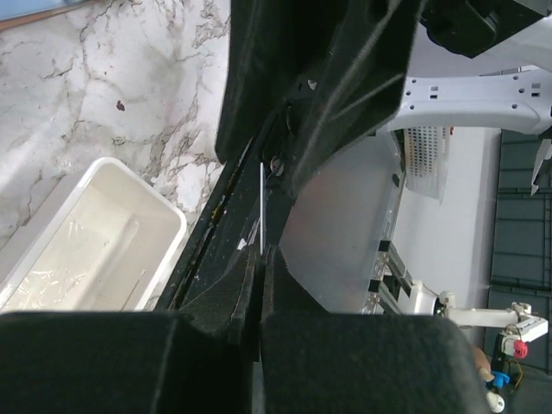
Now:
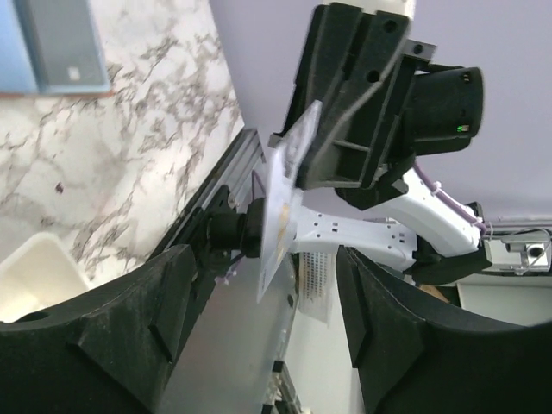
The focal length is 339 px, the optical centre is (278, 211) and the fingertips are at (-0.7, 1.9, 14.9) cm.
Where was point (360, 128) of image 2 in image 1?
out of view
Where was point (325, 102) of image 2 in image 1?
out of view
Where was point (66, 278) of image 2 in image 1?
[142, 195]
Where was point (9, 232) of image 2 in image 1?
[88, 157]
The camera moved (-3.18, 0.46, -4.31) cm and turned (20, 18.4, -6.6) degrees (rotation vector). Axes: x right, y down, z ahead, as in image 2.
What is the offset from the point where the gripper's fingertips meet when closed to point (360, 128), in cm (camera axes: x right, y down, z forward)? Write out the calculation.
In image 1: out of view, so can't triangulate
Depth ≈ 20.9 cm
Right of the camera = (x - centre x) × depth / focal length = (360 - 278) × 20.9 / 339 = 5.1 cm
Down from the camera = (y - centre y) × depth / focal length = (128 - 211) × 20.9 / 339 = -5.1 cm
From the fingertips = (right, down, depth) - fingertips = (5.1, -5.1, 20.9) - (-0.7, 1.9, 14.9) = (5.8, -7.0, 6.0) cm
Between the fingers? no
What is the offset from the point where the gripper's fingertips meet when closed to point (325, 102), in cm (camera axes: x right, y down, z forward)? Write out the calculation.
In image 1: out of view, so can't triangulate
Depth ≈ 17.4 cm
Right of the camera = (x - centre x) × depth / focal length = (325 - 278) × 17.4 / 339 = 2.4 cm
Down from the camera = (y - centre y) × depth / focal length = (102 - 211) × 17.4 / 339 = -5.6 cm
From the fingertips = (right, down, depth) - fingertips = (2.4, -5.6, 17.4) - (-0.7, 1.9, 14.9) = (3.1, -7.5, 2.5) cm
Between the fingers? no
